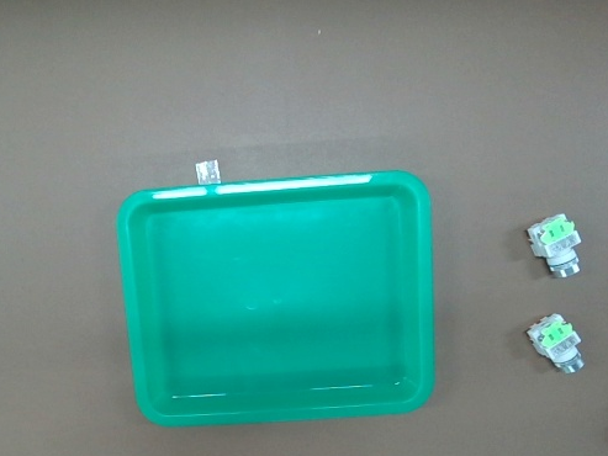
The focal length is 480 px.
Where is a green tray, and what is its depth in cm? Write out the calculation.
Location: (279, 305)
Endpoints: (126, 310), (430, 289)
Size in pixels = √((430 − 126)² + (310 − 289)²) = 305 px
Physical size ≈ 32.8 cm
Distance from the camera = focal length × physical size / size in pixels = 480 × 32.8 / 305 = 51.6 cm
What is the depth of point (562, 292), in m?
0.535
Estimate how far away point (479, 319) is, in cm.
54.5
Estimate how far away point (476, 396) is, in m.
0.559
